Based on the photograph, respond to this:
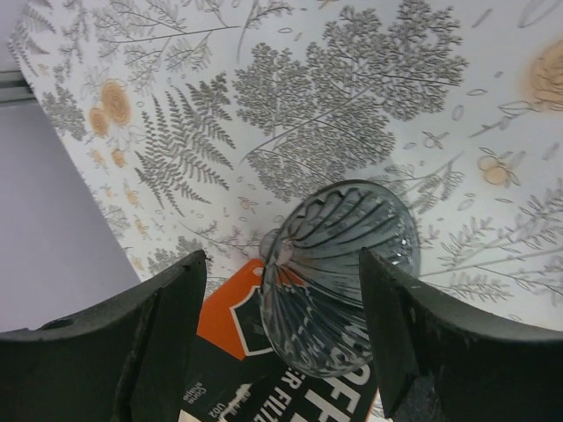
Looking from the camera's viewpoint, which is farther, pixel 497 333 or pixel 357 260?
pixel 357 260

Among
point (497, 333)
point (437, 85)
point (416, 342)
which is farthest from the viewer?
point (437, 85)

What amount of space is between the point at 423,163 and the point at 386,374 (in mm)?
123

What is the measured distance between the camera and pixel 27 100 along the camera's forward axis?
0.436 metres

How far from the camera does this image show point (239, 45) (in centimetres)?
22.3

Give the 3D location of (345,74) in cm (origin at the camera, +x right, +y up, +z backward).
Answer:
(3.3, 7.8, -19.5)

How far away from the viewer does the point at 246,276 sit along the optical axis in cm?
27.1

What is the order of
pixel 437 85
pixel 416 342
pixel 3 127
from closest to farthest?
pixel 416 342 → pixel 437 85 → pixel 3 127

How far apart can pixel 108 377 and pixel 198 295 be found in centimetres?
6.6

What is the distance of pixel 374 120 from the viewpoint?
196 mm

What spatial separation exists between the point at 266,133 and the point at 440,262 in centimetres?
14.0

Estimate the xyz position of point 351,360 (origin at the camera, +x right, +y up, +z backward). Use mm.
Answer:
(40, -91, -210)

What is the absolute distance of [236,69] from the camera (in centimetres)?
23.2

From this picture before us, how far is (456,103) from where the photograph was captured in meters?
0.172

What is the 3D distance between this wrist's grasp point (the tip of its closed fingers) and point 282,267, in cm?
11.4

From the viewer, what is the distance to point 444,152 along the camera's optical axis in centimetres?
18.3

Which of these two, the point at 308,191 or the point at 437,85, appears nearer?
the point at 437,85

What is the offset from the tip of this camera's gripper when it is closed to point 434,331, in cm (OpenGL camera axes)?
(3.4, -0.6, 7.5)

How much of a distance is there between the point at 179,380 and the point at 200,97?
207 mm

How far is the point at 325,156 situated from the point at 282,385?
0.458 ft

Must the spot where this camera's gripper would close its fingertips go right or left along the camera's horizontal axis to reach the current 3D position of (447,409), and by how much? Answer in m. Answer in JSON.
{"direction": "right", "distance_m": 0.036}

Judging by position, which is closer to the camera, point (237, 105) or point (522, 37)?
point (522, 37)

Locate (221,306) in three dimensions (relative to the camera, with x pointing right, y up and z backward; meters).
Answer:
(-0.046, -0.066, -0.242)

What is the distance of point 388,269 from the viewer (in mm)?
115

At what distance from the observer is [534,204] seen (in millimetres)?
171

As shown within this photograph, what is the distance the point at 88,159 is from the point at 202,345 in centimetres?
27.6

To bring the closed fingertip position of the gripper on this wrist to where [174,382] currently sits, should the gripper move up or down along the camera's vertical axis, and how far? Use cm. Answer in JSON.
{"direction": "down", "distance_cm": 3.3}
